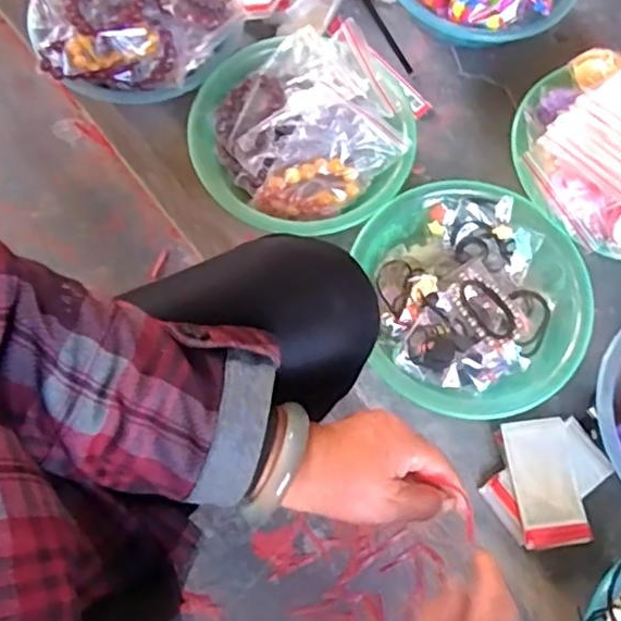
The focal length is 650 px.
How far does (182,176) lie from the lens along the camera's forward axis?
2.540ft

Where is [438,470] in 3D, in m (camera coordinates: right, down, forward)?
(0.080, 0.100, 0.416)

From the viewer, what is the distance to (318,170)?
2.246 ft

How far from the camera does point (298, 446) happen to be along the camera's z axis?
399mm

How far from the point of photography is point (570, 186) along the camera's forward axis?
65.8 centimetres

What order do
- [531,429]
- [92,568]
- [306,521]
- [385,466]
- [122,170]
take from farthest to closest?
[122,170] > [306,521] > [531,429] > [385,466] > [92,568]

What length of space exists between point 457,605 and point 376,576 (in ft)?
1.476

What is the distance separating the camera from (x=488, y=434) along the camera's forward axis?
66.1 cm

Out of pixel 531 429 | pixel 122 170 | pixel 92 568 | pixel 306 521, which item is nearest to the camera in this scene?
pixel 92 568

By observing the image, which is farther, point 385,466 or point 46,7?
point 46,7

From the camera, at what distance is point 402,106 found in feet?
2.289

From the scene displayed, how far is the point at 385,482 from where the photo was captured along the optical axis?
39.1 centimetres

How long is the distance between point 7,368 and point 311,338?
19.6 centimetres

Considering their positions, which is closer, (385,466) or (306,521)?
(385,466)

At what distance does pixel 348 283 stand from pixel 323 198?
228 mm

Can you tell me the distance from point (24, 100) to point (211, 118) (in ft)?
1.476

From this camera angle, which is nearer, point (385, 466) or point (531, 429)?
point (385, 466)

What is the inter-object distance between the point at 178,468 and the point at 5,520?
114 mm

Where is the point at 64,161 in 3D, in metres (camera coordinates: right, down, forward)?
(-0.380, -0.231, 0.990)

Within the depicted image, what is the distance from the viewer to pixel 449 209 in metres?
0.678

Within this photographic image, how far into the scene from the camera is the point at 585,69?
26.39 inches

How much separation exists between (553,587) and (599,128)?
438mm

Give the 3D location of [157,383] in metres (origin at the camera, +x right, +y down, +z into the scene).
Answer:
(-0.087, 0.040, 0.368)
